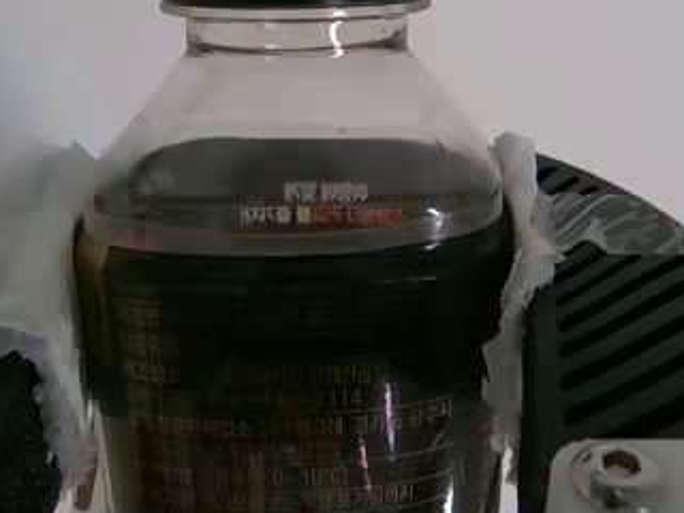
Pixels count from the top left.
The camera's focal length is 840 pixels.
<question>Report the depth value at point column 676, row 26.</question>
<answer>around 58.0 centimeters</answer>
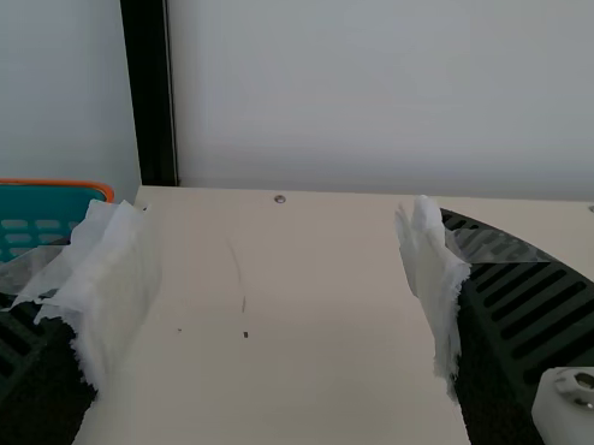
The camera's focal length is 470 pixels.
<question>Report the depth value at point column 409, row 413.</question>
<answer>around 38.8 centimeters</answer>
